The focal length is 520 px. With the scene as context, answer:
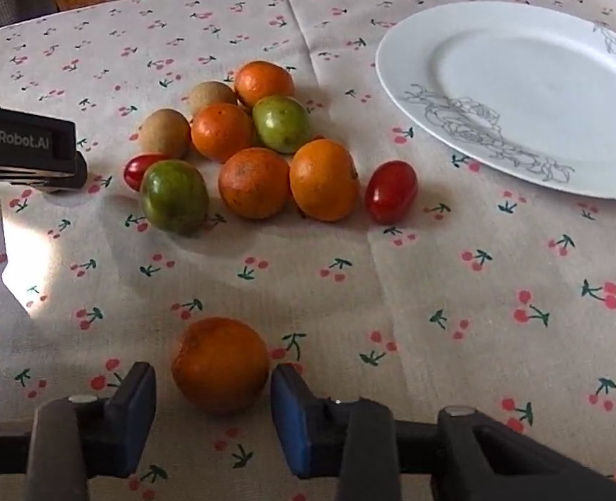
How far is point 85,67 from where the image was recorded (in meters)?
0.338

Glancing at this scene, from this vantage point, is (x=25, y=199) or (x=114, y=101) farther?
(x=114, y=101)

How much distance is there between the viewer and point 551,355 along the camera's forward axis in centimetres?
17.1

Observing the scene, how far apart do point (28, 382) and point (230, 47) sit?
0.829ft

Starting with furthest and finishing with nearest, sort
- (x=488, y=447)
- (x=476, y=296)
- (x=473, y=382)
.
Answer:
(x=476, y=296) > (x=473, y=382) > (x=488, y=447)

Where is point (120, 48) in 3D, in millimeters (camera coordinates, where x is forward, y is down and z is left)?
(351, -150, 133)

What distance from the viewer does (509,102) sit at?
26.8 cm

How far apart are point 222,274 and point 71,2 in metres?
0.562

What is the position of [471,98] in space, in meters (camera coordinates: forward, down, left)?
(0.272, -0.082, -0.091)

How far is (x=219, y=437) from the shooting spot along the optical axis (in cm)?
15.9

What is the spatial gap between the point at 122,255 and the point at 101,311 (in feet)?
0.098

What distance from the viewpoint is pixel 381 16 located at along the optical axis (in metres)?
0.342

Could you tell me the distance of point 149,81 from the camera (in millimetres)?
311

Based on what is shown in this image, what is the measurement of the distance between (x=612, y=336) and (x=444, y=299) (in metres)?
0.069

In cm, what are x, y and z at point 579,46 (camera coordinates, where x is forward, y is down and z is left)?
(30.6, -13.4, -19.0)

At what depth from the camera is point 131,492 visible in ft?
0.480

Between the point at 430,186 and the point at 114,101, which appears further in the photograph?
the point at 114,101

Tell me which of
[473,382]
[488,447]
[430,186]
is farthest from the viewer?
[430,186]

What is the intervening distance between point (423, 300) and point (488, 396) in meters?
0.044

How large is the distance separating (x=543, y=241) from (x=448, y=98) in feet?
0.335

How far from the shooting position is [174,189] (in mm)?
207

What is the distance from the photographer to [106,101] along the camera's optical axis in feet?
0.996

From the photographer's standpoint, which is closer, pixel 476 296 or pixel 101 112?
pixel 476 296
